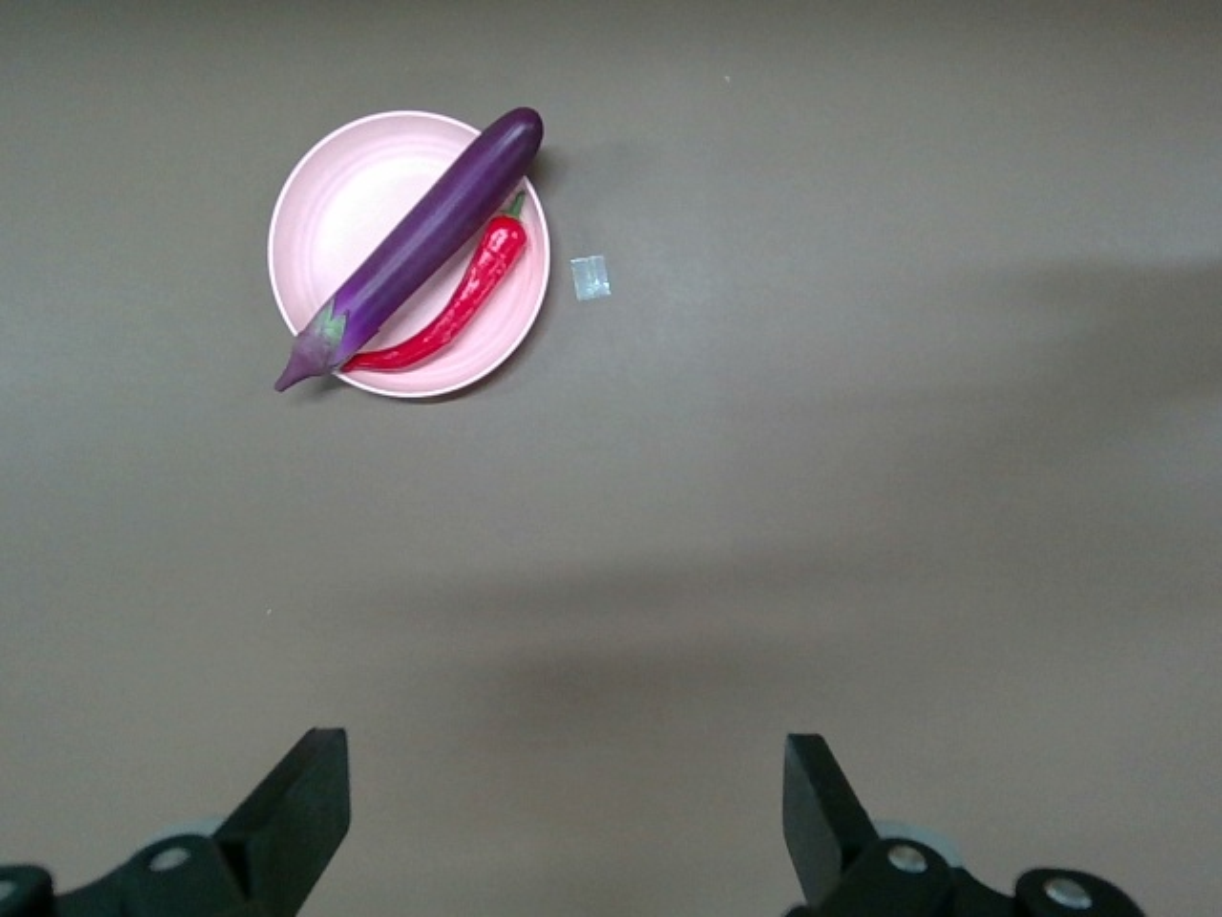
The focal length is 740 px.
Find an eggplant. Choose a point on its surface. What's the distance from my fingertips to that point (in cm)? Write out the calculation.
Where the fingertips would meet: pixel (570, 746), depth ≈ 16.4 cm
Eggplant: pixel (472, 190), depth ≈ 48.8 cm
Ahead = object depth - fingertip depth = 48.8 - 16.4 = 32.4 cm
Right of the fingertips ≈ -8.5 cm
Down from the fingertips ≈ -24.5 cm
Total distance = sqrt(ahead^2 + right^2 + down^2) = sqrt(32.4^2 + (-8.5)^2 + (-24.5)^2) = 41.5 cm
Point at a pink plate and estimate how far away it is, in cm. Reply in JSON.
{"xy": [367, 172], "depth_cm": 53.0}
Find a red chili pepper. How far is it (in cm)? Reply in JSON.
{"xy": [503, 243], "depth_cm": 51.6}
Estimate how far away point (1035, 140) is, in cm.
53.0
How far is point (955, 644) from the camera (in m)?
0.56
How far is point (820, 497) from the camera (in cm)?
55.0
